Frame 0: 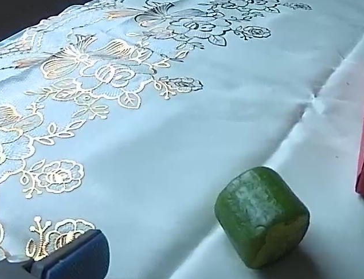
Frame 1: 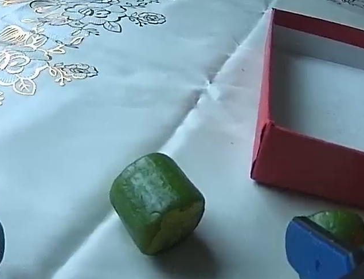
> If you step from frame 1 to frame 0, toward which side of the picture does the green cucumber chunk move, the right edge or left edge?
Right edge.
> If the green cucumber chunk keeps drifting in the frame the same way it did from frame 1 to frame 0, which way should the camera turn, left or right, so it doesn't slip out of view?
Right.
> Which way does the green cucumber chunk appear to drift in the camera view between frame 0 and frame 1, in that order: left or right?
Left.
